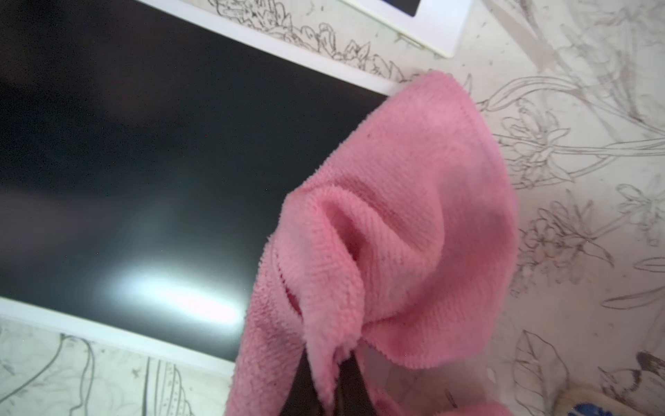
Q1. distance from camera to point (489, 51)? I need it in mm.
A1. Roughly 130mm.

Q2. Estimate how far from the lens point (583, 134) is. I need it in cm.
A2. Roughly 13cm.

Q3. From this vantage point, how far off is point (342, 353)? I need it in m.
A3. Roughly 0.07m.

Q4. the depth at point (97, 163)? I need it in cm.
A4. Roughly 11cm.

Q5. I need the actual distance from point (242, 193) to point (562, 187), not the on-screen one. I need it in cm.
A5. Roughly 18cm.

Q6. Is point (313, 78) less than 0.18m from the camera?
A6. Yes.

